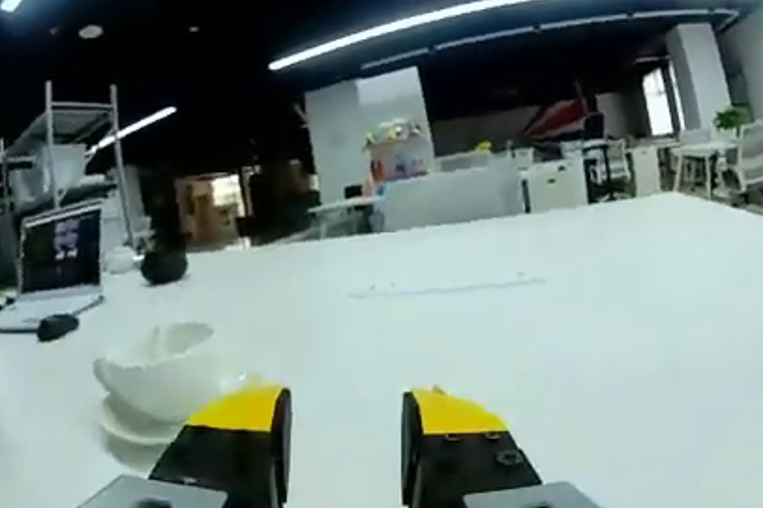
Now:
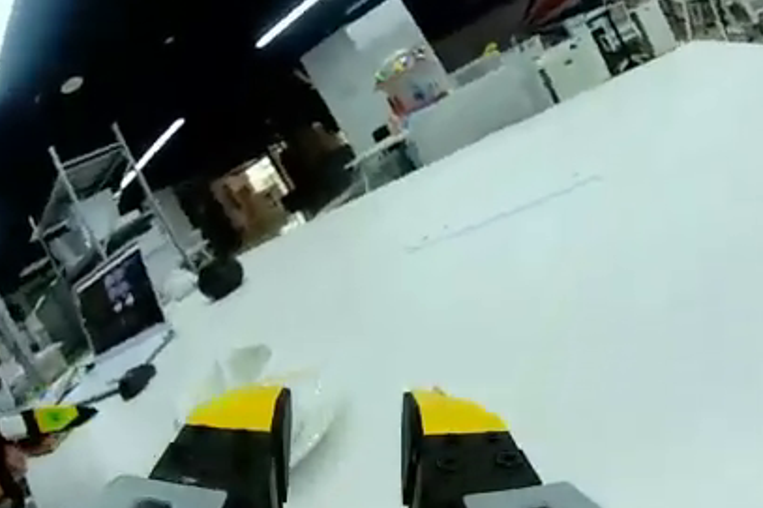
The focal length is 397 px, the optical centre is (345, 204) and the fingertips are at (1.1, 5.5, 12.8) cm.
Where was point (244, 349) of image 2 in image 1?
[185, 324]
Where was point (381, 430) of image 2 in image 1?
[318, 449]
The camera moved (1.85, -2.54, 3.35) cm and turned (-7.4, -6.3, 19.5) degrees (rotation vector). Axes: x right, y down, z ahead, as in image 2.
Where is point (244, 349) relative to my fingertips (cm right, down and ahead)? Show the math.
Same point in image 1: (185, 324)
Lens distortion: too large to triangulate
Estimated depth ~ 31.3 cm
Right of the camera ~ -8.5 cm
Down from the camera ~ 12.3 cm
From the fingertips = (right, down, depth) - fingertips = (-8.5, 12.3, 31.3) - (1.1, 5.5, 12.8) = (-9.6, 6.8, 18.5) cm
Would the fingertips close on that exact spot? no
